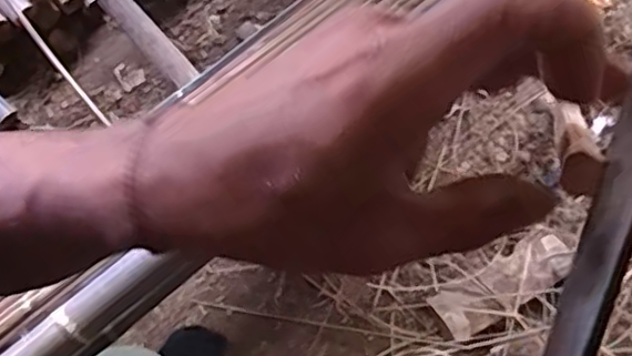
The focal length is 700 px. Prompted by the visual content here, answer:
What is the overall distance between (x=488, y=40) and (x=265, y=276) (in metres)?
1.241

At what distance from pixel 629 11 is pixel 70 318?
1362 millimetres

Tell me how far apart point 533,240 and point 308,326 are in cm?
47.2

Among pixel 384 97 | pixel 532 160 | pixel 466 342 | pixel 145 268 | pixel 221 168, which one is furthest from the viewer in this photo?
pixel 532 160

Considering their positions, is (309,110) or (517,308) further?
(517,308)

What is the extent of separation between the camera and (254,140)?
19.7 cm

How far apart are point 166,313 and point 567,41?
4.160ft

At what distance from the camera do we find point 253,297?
138.4cm

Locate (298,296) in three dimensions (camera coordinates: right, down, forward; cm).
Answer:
(-3.5, 23.1, 138.6)

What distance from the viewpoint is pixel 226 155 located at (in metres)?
0.201

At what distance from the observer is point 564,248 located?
140.3cm

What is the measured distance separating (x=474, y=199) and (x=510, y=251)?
1.263 meters

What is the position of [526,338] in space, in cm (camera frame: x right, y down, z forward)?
(39.9, 30.7, 139.9)

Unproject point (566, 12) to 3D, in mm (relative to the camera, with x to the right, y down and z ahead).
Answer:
(62, -42, 181)

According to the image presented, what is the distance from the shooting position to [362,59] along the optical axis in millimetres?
184

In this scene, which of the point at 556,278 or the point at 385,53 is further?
the point at 556,278

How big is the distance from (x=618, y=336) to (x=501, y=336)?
8.46 inches

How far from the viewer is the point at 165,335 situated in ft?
4.425

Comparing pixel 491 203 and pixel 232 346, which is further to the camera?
pixel 232 346

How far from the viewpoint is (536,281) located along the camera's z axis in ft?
4.562

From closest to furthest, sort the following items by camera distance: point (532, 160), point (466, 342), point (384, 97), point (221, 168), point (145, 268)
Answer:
point (384, 97) → point (221, 168) → point (145, 268) → point (466, 342) → point (532, 160)

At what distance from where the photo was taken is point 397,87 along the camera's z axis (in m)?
0.180

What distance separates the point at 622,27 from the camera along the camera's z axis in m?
1.622
